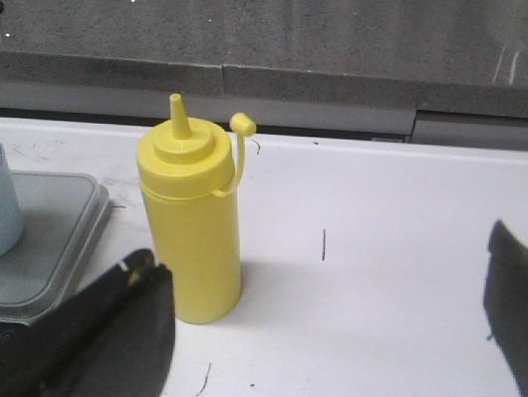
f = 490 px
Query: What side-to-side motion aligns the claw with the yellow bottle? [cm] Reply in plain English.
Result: To line the gripper up with the yellow bottle, it needs to move 8.1cm left.
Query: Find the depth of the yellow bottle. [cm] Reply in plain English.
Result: The camera sees the yellow bottle at a depth of 29.9cm.
